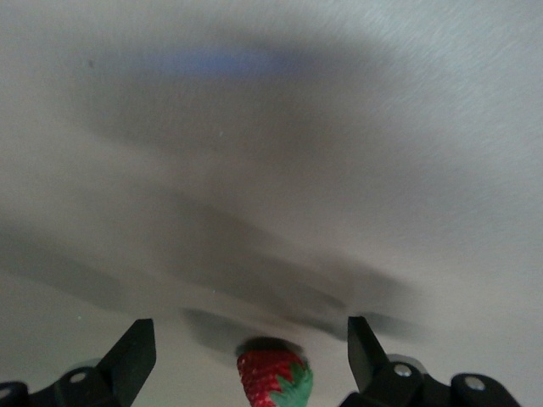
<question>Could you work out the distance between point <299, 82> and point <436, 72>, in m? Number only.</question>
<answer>0.044</answer>
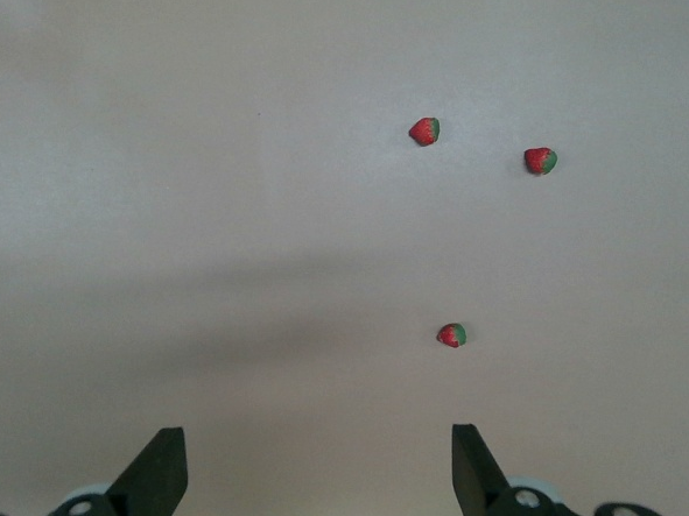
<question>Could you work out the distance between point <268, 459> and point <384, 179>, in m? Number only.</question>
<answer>0.436</answer>
